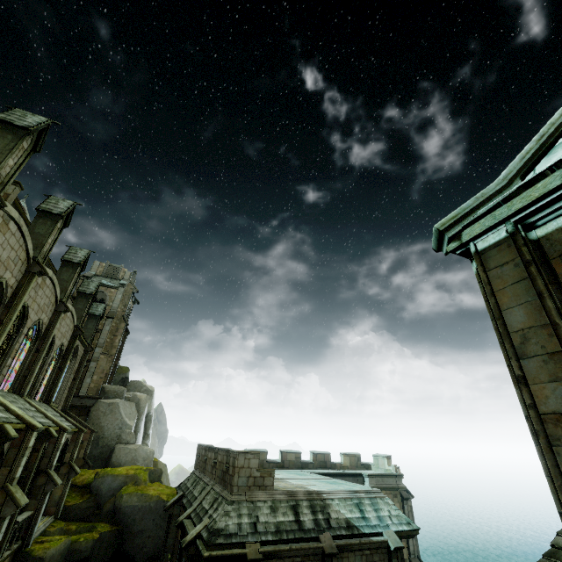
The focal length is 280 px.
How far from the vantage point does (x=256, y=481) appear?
1497cm

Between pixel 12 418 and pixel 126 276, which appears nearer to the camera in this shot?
pixel 12 418

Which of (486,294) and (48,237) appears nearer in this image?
(486,294)

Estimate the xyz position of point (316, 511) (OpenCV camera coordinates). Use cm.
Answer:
(188, 1216, 1483)

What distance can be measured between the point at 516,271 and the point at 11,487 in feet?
61.1

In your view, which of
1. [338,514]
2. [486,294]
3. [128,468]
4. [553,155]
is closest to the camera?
[486,294]

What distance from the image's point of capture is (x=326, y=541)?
44.4 ft

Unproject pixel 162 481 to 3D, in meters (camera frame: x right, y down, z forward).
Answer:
(-13.67, 23.05, 32.28)

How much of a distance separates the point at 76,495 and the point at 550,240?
1287 inches

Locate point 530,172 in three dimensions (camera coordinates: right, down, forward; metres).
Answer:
(3.76, -1.63, 4.23)

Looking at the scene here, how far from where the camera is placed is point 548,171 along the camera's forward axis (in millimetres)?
3301

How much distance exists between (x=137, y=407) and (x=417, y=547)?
3298 centimetres

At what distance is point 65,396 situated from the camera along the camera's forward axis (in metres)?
27.6

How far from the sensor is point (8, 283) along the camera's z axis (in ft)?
46.6

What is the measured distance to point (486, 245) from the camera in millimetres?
3936

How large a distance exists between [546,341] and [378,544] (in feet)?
56.3

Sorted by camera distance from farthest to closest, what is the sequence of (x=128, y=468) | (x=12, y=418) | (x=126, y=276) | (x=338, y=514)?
(x=126, y=276)
(x=128, y=468)
(x=338, y=514)
(x=12, y=418)

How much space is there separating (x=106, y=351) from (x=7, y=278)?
75.8 ft

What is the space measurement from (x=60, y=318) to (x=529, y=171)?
2590 cm

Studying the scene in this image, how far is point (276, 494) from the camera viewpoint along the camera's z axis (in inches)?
587

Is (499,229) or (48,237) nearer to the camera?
(499,229)

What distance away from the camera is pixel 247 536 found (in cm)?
1277

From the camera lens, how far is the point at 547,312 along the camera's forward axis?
3082mm
